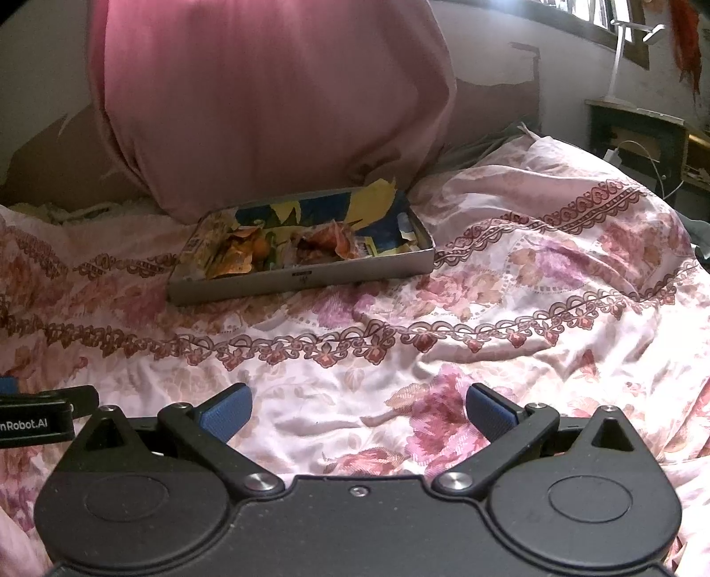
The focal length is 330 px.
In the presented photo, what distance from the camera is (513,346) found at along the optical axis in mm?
311

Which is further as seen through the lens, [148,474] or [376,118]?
[376,118]

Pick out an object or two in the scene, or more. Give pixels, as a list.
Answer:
- dark bedside stand [639,132]

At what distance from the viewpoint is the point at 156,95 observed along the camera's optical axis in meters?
0.563

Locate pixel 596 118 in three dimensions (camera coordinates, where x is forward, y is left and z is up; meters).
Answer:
(0.728, -0.756, 0.600)

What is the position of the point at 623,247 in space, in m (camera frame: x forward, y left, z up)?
(0.371, -0.392, 0.087)

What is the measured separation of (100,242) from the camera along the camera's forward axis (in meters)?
0.539

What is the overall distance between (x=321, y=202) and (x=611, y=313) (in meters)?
0.508

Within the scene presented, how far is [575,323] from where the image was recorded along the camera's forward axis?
1.059ft

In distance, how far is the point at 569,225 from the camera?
434mm

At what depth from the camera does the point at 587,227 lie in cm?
41.2

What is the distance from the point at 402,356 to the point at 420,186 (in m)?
0.467

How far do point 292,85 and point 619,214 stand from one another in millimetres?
671

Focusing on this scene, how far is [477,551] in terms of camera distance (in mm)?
38

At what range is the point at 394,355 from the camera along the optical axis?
31.0cm

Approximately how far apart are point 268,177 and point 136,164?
0.341m

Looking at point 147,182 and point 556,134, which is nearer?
point 147,182

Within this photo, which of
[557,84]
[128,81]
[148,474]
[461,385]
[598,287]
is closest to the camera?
[148,474]
